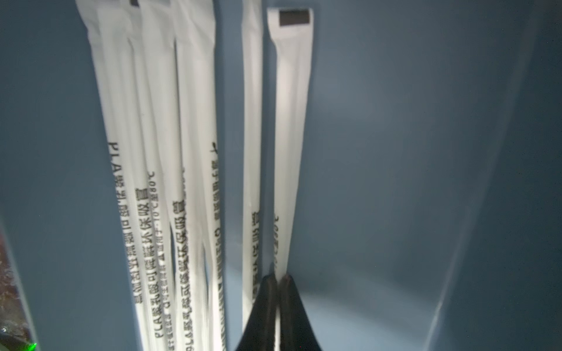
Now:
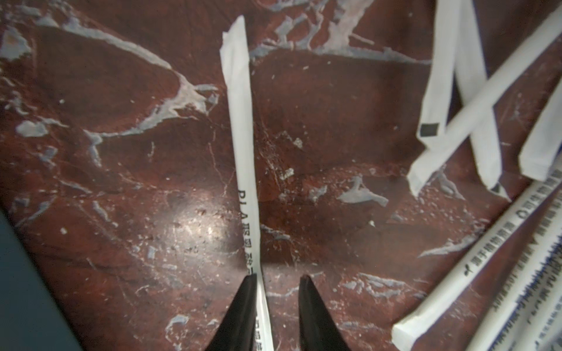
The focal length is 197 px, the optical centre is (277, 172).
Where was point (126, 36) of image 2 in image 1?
out of view
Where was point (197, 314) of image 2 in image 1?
out of view
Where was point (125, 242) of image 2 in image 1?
out of view
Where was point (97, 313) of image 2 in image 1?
out of view
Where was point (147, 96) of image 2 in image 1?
out of view
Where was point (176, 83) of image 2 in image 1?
out of view
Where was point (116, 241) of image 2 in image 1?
out of view
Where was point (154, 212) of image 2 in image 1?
out of view
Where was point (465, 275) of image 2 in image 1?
out of view
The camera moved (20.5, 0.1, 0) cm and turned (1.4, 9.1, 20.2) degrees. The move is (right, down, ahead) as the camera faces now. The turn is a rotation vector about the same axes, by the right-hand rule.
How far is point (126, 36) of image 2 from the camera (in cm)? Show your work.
In image 1: out of view, so can't triangulate
Depth by eye ≈ 8.4 cm
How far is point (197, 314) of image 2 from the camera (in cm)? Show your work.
In image 1: out of view, so can't triangulate
Depth by eye ≈ 11.5 cm
